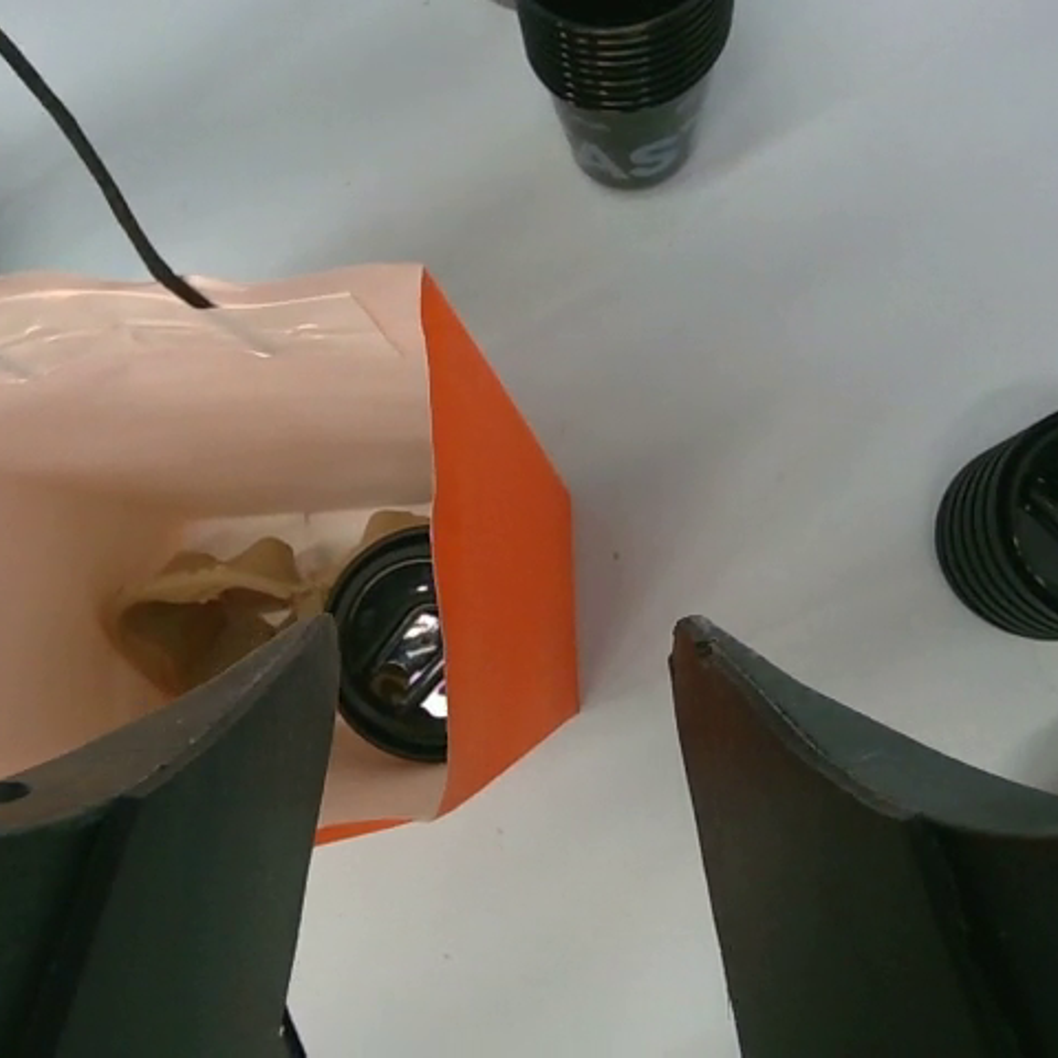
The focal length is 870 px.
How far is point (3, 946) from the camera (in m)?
0.06
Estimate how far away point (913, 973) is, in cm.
6.4
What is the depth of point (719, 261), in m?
0.44
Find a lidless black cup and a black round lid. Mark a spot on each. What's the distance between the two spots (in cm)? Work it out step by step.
Lidless black cup: pixel (624, 65), depth ≈ 33.2 cm
Black round lid: pixel (384, 611), depth ≈ 32.5 cm
Difference across the image ≈ 23.0 cm
Depth difference = 33.2 - 32.5 = 0.7 cm
Total distance = √(difference across the image² + depth difference²) = √(23.0² + 0.7²) = 23.0 cm
